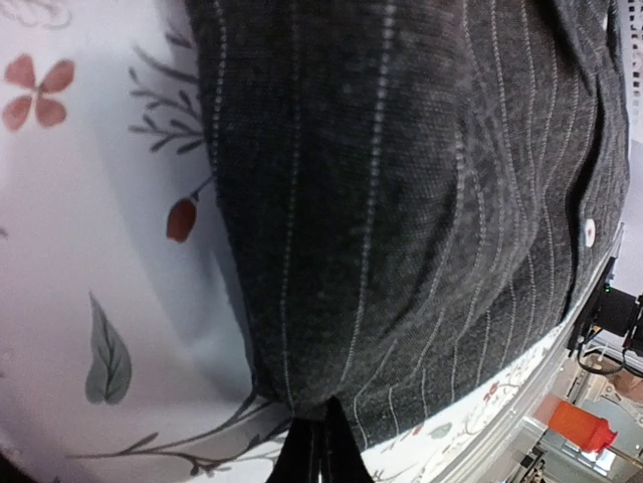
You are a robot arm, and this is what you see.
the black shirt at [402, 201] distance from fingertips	7 centimeters
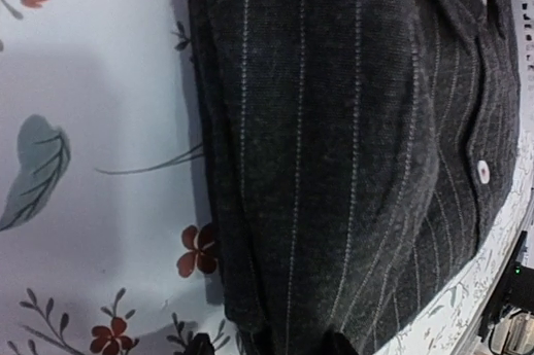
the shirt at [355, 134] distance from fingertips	7 centimeters
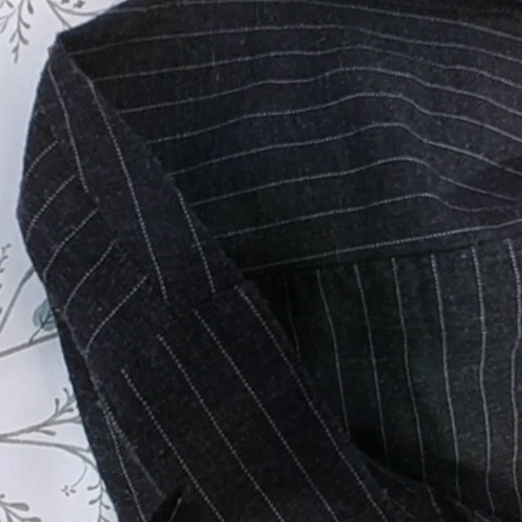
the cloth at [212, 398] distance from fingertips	3 centimeters
